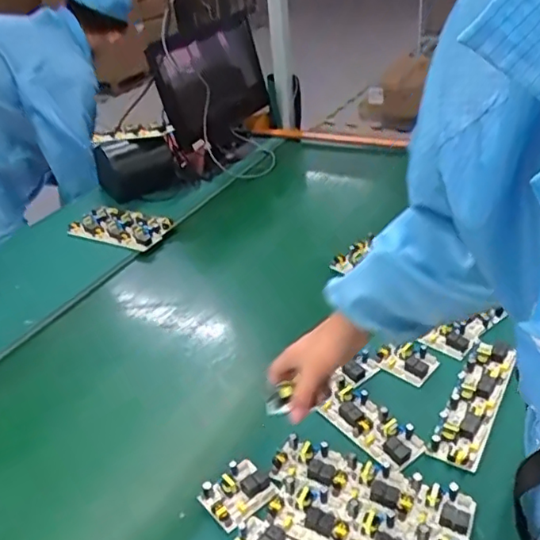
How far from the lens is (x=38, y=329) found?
1.081 m

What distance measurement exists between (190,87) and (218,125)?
0.516ft

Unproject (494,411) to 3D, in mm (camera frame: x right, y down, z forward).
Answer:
(304, 192, 786)

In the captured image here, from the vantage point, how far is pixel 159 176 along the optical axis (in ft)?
5.088

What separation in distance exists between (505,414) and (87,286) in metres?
0.821

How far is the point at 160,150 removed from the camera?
1.542 meters

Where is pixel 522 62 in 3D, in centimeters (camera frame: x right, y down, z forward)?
(10.8, -8.9, 24.7)

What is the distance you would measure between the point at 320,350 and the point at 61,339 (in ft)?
2.069

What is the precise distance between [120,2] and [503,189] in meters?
2.377

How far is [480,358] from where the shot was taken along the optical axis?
34.27 inches

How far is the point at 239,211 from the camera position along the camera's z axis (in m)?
1.488

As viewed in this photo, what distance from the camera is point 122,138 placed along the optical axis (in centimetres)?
149.3

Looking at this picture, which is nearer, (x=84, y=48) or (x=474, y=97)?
(x=474, y=97)

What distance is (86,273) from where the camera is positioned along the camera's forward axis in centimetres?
121.8

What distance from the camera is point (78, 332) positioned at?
1.107m

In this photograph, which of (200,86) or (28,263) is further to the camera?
(200,86)

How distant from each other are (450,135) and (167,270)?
971mm

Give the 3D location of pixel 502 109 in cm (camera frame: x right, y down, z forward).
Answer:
(12.9, -8.9, 32.0)

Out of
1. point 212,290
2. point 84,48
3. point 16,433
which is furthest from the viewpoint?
point 84,48

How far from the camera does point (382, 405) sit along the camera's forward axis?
0.800 metres

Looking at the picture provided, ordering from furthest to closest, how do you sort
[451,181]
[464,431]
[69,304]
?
[69,304]
[464,431]
[451,181]

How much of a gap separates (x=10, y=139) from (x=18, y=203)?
0.238 meters
